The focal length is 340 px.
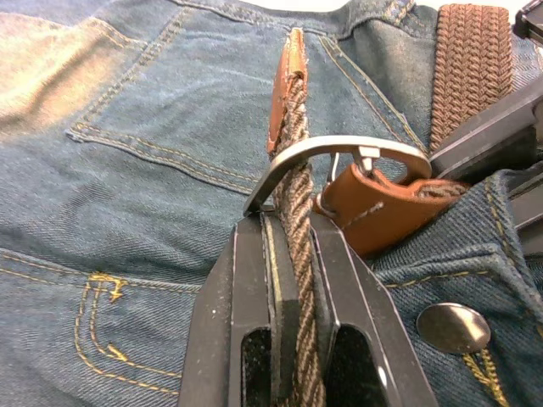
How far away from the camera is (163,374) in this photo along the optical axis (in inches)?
5.08

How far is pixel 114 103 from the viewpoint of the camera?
0.22m

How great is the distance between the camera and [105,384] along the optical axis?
12.7 centimetres

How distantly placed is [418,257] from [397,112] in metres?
0.12

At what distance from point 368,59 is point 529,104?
0.509 feet

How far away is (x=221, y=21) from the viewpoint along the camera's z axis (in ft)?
0.89

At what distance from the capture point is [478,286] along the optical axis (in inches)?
3.06

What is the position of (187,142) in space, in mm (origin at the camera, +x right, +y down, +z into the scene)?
(-49, -35, 196)

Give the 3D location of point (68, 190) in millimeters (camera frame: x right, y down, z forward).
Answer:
(-107, -6, 176)

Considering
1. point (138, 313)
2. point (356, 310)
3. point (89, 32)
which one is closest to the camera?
point (356, 310)

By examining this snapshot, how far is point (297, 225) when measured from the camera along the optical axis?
0.235 ft

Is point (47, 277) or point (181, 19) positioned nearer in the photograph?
point (47, 277)

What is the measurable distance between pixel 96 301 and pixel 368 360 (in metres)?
0.13

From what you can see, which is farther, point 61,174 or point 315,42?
point 315,42

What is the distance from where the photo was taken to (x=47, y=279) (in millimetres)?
153

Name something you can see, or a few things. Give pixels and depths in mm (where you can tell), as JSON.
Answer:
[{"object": "buckle", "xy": [340, 153]}, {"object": "braided belt", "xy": [296, 195], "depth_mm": 74}]

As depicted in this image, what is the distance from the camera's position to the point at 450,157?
9.5 cm
